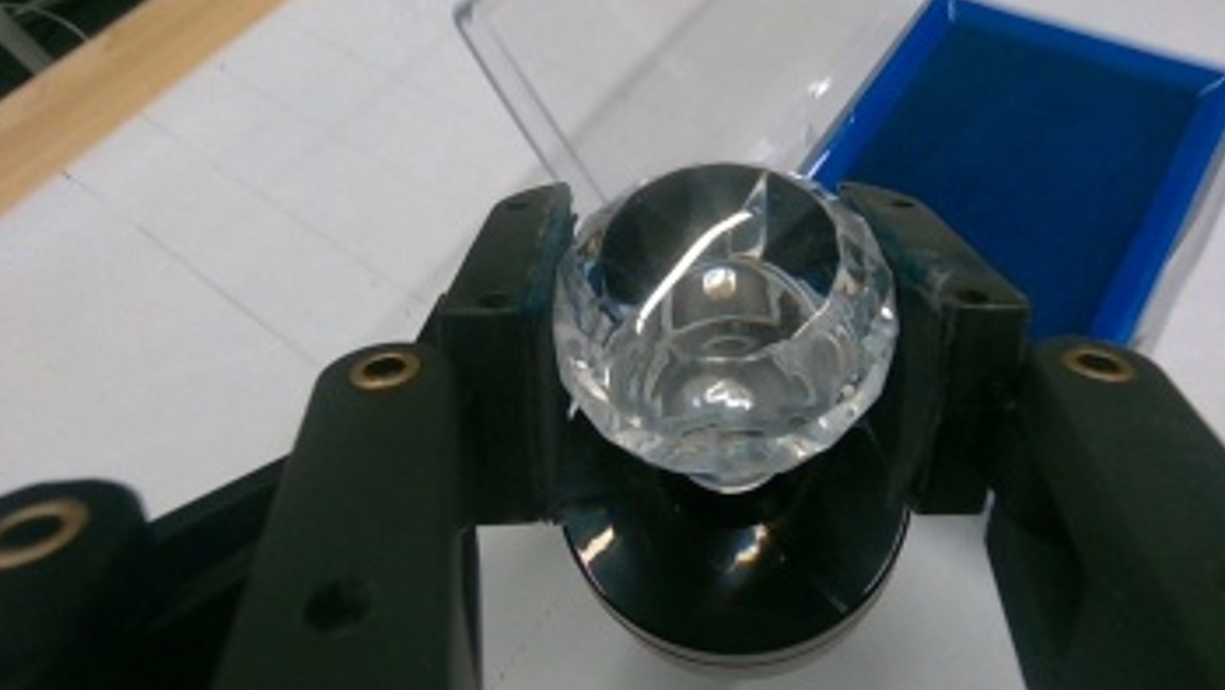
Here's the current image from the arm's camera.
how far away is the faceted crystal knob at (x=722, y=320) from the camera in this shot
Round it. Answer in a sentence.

From where the picture was taken, the faceted crystal knob at (x=722, y=320) is about 0.09 m away.

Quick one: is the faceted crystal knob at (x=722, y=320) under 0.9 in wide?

Nope.

